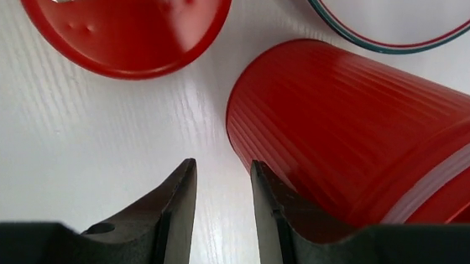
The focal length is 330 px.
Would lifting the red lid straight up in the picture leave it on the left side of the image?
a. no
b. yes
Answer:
b
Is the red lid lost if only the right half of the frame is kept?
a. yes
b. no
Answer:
a
